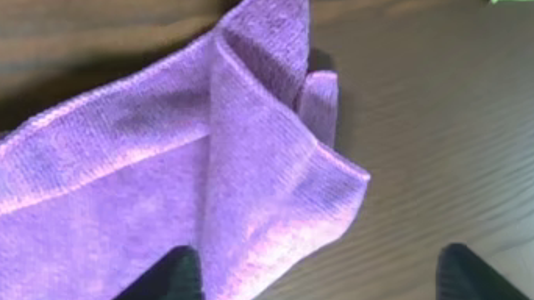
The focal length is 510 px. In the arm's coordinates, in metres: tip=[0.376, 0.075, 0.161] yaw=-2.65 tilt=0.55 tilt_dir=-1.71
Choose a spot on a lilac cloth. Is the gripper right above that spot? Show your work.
Lilac cloth: pixel (183, 157)
Where the gripper would land: (206, 179)
Error right in the picture ~ -0.008 m
Error up in the picture ~ 0.008 m
Picture right, in the arm's axes = (cos(yaw), sin(yaw)) = (cos(-2.65), sin(-2.65)) = (-0.882, -0.472)
Picture up, in the arm's axes = (-sin(yaw), cos(yaw)) = (0.472, -0.882)
Move = error right * picture right + error up * picture up = -0.008 * (-0.882, -0.472) + 0.008 * (0.472, -0.882) = (0.011, -0.003) m
Goal = tip + move = (0.376, 0.075) + (0.011, -0.003) = (0.387, 0.072) m
Distance to move = sqrt(0.011**2 + (-0.003)**2) = 0.011 m
Lined up (within 0.02 m)? 0.011 < 0.02, so yes
